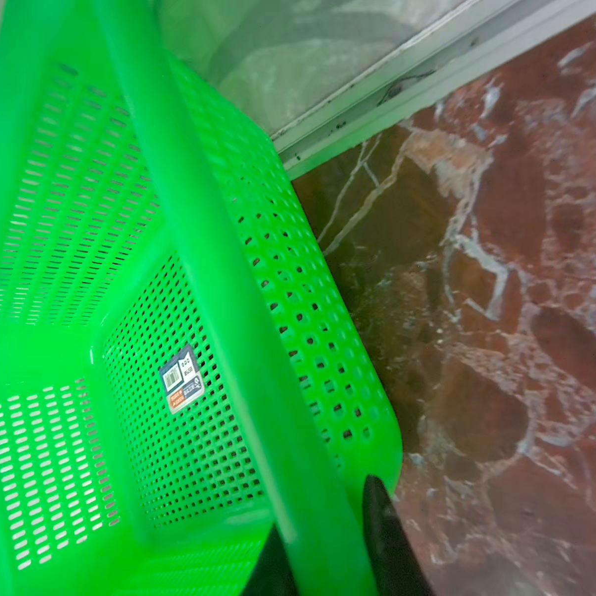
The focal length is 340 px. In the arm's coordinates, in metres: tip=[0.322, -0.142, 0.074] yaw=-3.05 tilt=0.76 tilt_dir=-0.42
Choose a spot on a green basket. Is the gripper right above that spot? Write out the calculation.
Green basket: at (141, 249)
Where the gripper would land: (424, 409)
Offset right in the picture ≈ -0.208 m
Offset up in the picture ≈ 0.066 m
Picture right, in the arm's axes = (cos(yaw), sin(yaw)) = (cos(-3.05), sin(-3.05)) = (-0.996, -0.091)
Picture up, in the arm's axes = (-sin(yaw), cos(yaw)) = (0.091, -0.996)
Move = offset right × picture right + offset up × picture up = -0.208 × (-0.996, -0.091) + 0.066 × (0.091, -0.996) = (0.213, -0.047) m
Target = tip + move = (0.322, -0.142) + (0.213, -0.047) = (0.535, -0.189) m
Length of the move = √(0.213² + (-0.047)²) = 0.218 m
Lined up (within 0.02 m)? 0.218 ≥ 0.02, so no
